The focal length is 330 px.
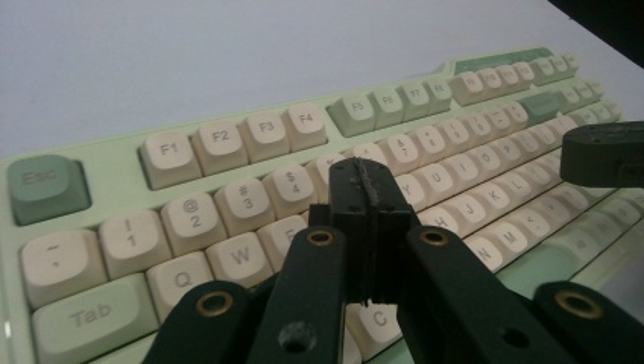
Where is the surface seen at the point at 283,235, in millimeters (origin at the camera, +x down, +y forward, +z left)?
(19, 115, 13)

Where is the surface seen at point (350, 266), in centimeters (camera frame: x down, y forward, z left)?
(2.0, 7.7, -0.7)

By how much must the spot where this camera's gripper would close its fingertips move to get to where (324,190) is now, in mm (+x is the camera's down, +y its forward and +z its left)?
(-3, 16, 9)

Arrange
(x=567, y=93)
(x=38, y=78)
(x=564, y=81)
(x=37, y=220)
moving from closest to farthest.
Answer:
(x=37, y=220)
(x=38, y=78)
(x=567, y=93)
(x=564, y=81)

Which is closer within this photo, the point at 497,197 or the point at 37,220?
the point at 37,220

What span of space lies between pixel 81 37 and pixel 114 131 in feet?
0.26

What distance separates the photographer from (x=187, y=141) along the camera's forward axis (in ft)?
0.39

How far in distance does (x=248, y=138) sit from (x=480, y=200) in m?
0.11

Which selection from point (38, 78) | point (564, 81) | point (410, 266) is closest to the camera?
point (410, 266)

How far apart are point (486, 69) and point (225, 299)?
0.21 m

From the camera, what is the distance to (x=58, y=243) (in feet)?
0.30

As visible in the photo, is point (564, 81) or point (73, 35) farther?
point (564, 81)

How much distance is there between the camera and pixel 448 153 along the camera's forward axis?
165 mm

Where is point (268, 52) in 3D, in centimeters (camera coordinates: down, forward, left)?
(-8.9, 22.7, 3.6)

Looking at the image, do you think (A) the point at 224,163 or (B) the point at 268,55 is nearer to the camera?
(A) the point at 224,163

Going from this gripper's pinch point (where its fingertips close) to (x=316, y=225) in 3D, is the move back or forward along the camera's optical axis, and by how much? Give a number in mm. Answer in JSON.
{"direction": "back", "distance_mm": 29}

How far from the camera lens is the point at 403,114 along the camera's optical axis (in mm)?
170

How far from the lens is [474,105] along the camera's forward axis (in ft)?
0.64

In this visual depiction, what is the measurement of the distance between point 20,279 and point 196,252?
4.7cm

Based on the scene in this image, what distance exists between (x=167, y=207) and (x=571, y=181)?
0.573 feet

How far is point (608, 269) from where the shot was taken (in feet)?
0.52

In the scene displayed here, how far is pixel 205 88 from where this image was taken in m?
0.19

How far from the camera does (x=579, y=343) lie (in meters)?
0.05

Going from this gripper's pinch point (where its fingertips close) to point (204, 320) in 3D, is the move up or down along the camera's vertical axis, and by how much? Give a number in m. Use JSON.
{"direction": "down", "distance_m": 0.017}

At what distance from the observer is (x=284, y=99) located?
0.20 meters

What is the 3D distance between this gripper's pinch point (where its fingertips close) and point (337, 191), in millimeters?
32

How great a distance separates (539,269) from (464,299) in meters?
0.11
